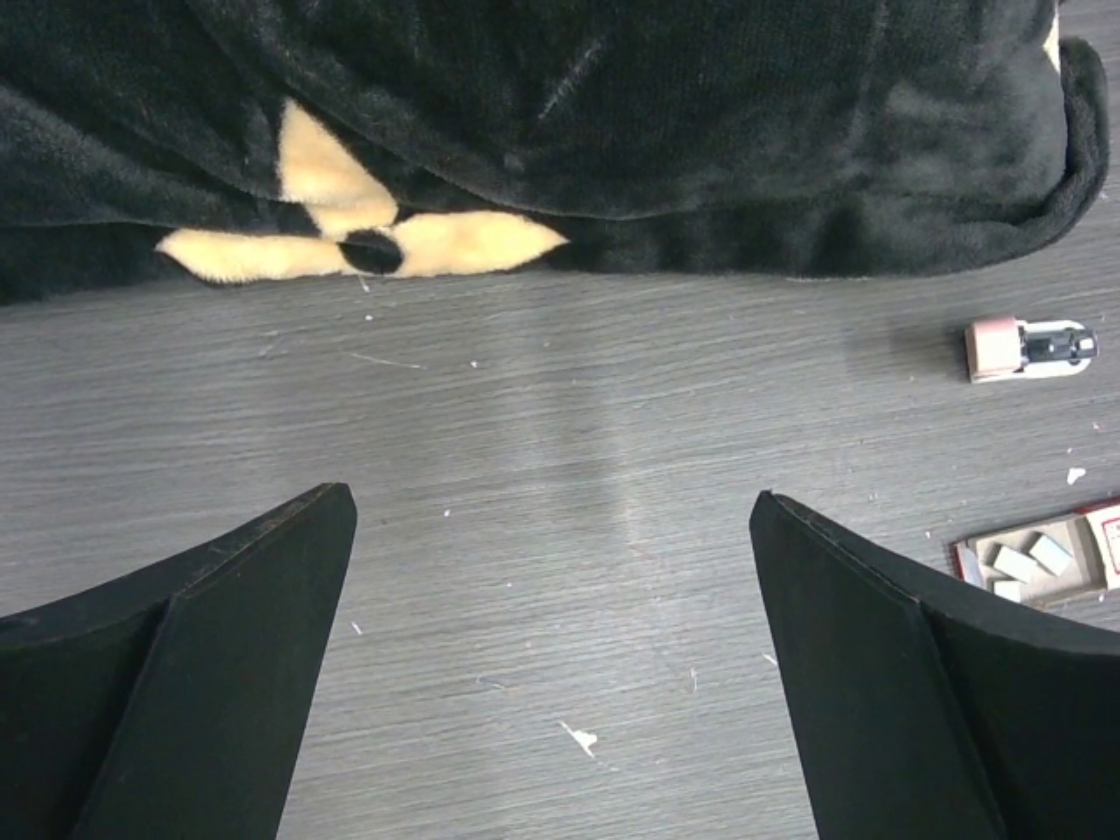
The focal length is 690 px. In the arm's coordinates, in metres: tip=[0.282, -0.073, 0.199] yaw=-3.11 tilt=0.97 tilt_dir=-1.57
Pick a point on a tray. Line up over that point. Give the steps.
Tray: at (1042, 555)
Going straight down, the gripper lands at: (537, 490)
Error right in the image ≈ 0.250 m
Error up in the image ≈ -0.032 m
Image right, in the arm's axes = (cos(yaw), sin(yaw)) = (cos(-3.11), sin(-3.11)) = (-1.000, -0.032)
Image up, in the arm's axes = (-sin(yaw), cos(yaw)) = (0.032, -1.000)
Move = error right × image right + error up × image up = 0.250 × (-1.000, -0.032) + (-0.032) × (0.032, -1.000) = (-0.251, 0.024) m
New position = tip + move = (0.282, -0.073) + (-0.251, 0.024) = (0.031, -0.049) m
Distance to move = √((-0.251)² + 0.024²) = 0.252 m
Lined up before the move (within 0.02 m)? 0.252 ≥ 0.02, so no
